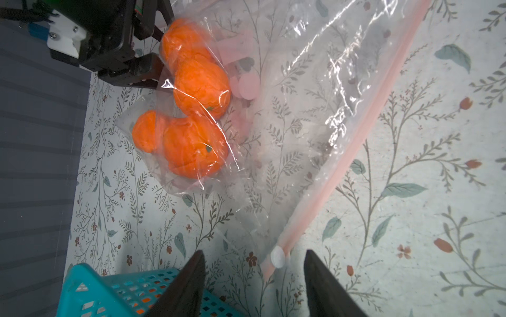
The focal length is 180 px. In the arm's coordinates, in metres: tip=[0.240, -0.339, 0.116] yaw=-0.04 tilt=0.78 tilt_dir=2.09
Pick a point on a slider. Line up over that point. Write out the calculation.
Slider: pixel (278, 256)
Where the gripper would land: (298, 225)
Gap right in the image ≈ -0.022 m
Gap up in the image ≈ -0.031 m
Image right, in the arm's axes = (cos(yaw), sin(yaw)) = (cos(-0.04), sin(-0.04)) = (0.999, -0.040)
Image up, in the arm's axes = (-sin(yaw), cos(yaw)) = (0.040, 0.999)
Move = gap right * image right + gap up * image up = -0.022 * (0.999, -0.040) + (-0.031) * (0.040, 0.999) = (-0.023, -0.030) m
Target = tip + move = (0.240, -0.339) + (-0.023, -0.030) = (0.217, -0.369) m
Length of the move = sqrt((-0.023)^2 + (-0.030)^2) = 0.038 m
Already lined up (within 0.02 m)? 0.038 >= 0.02, so no
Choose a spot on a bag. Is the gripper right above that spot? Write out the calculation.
Bag: pixel (315, 96)
Where the gripper would land: (298, 225)
Gap right in the image ≈ 0.025 m
Gap up in the image ≈ 0.127 m
Image right, in the arm's axes = (cos(yaw), sin(yaw)) = (cos(-0.04), sin(-0.04)) = (0.999, -0.040)
Image up, in the arm's axes = (-sin(yaw), cos(yaw)) = (0.040, 0.999)
Move = gap right * image right + gap up * image up = 0.025 * (0.999, -0.040) + 0.127 * (0.040, 0.999) = (0.030, 0.126) m
Target = tip + move = (0.240, -0.339) + (0.030, 0.126) = (0.270, -0.213) m
Length of the move = sqrt(0.030^2 + 0.126^2) = 0.130 m
Lined up (within 0.02 m)? 0.130 >= 0.02, so no
